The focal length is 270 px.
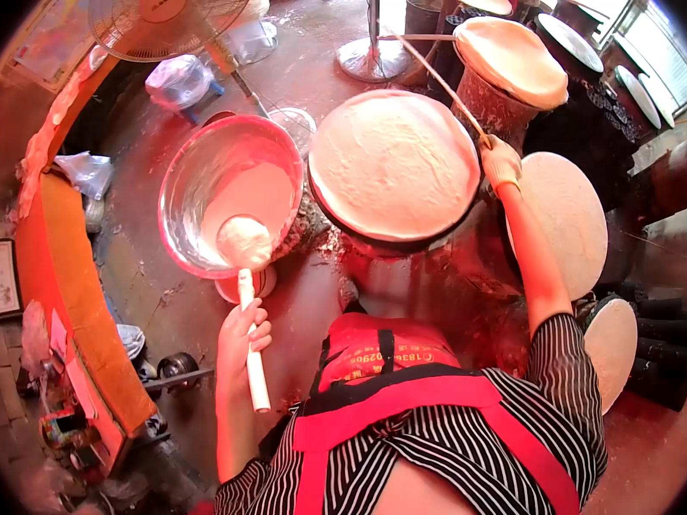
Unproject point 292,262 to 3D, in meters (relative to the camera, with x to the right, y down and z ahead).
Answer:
(-0.274, 0.024, 1.407)

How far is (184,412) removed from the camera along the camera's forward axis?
146.5cm

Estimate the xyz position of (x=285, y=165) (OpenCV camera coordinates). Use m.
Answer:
(-0.185, -0.295, 0.801)

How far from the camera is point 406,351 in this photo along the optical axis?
0.45m

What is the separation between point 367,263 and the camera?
4.425ft

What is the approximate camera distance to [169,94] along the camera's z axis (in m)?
1.25

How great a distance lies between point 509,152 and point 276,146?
663mm

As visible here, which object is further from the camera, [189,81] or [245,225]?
[189,81]

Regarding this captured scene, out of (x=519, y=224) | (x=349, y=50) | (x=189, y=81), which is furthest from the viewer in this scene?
(x=349, y=50)

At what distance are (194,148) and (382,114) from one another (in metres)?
0.64

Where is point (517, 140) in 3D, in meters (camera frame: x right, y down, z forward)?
(0.776, -0.531, 0.912)

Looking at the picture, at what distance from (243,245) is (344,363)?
281mm

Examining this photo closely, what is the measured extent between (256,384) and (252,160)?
801 mm

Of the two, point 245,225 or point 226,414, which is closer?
point 226,414

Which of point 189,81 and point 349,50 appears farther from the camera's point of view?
point 349,50

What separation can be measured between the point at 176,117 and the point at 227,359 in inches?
86.37

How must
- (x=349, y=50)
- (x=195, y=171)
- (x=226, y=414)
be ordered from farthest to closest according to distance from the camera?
(x=349, y=50) → (x=195, y=171) → (x=226, y=414)

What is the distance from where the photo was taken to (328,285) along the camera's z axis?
138.7 cm

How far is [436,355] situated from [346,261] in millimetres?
933

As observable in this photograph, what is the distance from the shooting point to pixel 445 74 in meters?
0.99

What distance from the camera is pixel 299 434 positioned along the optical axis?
0.23m

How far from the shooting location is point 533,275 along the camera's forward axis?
321 mm

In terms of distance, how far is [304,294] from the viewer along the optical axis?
140.3 cm
